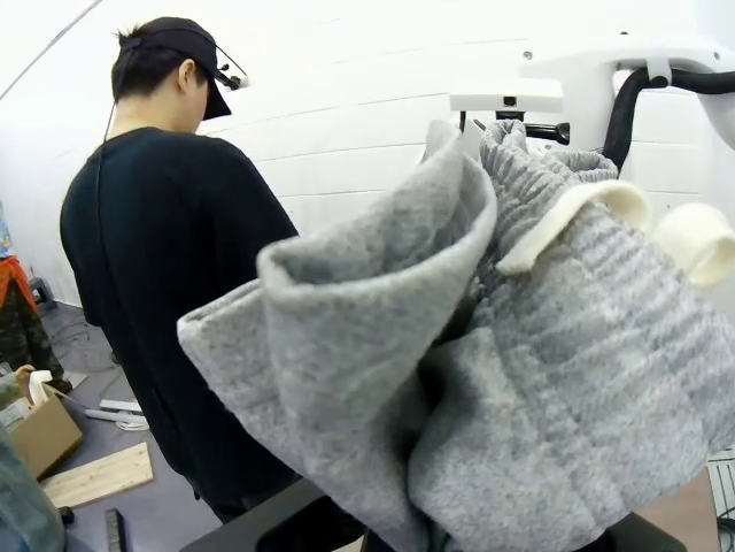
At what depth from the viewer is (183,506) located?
1.62m

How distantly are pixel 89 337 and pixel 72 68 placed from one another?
2.29 m

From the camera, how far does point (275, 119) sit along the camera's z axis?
185.2 centimetres

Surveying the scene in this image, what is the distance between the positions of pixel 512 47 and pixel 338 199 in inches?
40.46

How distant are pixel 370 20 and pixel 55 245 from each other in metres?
3.71

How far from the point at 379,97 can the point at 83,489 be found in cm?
248.4

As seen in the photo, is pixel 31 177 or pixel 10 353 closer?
pixel 10 353

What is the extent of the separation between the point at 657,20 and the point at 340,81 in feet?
4.43

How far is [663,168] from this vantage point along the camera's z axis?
51.26 inches

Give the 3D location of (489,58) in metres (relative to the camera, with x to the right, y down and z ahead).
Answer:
(0.476, -0.862, 1.398)

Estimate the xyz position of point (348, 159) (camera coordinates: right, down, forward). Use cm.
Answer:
(-8.0, -54.6, 180.1)

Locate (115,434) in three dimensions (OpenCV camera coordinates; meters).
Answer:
(-1.527, 0.924, 2.090)

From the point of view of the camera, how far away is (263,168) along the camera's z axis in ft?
6.54

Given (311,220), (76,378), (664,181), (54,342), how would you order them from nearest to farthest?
1. (664,181)
2. (311,220)
3. (76,378)
4. (54,342)

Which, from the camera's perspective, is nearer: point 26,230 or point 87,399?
point 87,399

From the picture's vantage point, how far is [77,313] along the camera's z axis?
3663 mm

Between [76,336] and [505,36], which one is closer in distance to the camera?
[505,36]

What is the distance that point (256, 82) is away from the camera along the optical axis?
1797 millimetres

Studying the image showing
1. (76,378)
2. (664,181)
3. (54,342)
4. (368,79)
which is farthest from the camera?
(54,342)

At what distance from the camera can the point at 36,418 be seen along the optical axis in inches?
70.11

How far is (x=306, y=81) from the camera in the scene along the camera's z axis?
1712mm

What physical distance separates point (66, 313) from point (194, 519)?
3424mm

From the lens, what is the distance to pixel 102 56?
2.05 meters
